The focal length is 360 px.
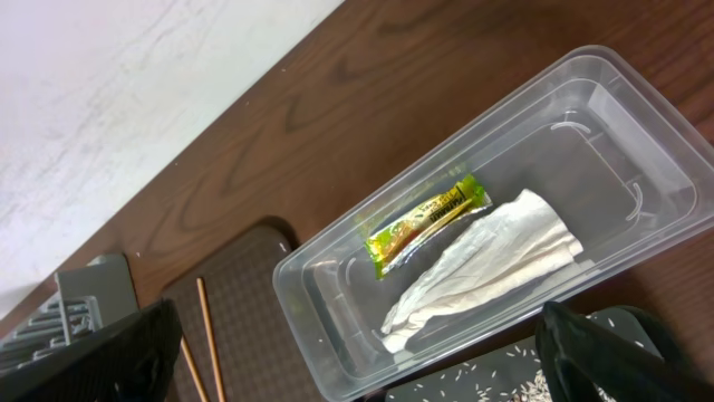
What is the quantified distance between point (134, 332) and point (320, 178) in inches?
14.64

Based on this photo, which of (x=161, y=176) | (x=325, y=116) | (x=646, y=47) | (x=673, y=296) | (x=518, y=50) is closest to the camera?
(x=673, y=296)

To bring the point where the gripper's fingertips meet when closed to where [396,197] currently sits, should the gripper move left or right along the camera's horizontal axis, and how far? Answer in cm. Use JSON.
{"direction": "right", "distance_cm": 4.0}

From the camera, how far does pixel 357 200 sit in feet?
1.371

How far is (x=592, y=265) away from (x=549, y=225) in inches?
1.85

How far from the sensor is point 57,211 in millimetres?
564

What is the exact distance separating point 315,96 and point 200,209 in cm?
24.4

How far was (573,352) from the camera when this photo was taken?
0.081m

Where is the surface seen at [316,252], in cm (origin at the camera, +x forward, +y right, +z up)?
(35.4, -3.7, -5.2)

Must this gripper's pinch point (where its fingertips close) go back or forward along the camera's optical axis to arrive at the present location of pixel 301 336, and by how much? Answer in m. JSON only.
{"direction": "forward", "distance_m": 0.221}

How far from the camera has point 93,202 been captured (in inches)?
22.97

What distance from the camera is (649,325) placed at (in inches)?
10.84

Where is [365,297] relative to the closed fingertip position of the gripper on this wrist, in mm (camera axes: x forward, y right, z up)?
(303, 13, -73)

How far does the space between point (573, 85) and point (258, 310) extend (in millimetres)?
419

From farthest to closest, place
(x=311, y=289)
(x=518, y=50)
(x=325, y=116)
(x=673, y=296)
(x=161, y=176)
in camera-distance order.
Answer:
(x=161, y=176), (x=325, y=116), (x=311, y=289), (x=518, y=50), (x=673, y=296)

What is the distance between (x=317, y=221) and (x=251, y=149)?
149mm

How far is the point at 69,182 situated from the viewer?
0.520 metres

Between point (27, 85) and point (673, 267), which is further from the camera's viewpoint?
point (27, 85)

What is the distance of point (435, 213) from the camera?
346mm

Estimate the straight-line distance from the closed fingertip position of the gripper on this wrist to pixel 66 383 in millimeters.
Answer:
59

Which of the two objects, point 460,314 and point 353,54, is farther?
point 353,54

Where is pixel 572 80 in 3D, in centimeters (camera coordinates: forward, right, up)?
(26.7, 16.3, 8.8)

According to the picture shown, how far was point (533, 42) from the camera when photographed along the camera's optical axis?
34.3 cm

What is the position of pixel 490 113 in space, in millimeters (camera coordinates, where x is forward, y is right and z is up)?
(267, 101, 64)

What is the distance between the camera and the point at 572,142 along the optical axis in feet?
1.031

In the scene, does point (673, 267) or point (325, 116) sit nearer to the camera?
point (673, 267)

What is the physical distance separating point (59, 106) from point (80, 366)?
47.0cm
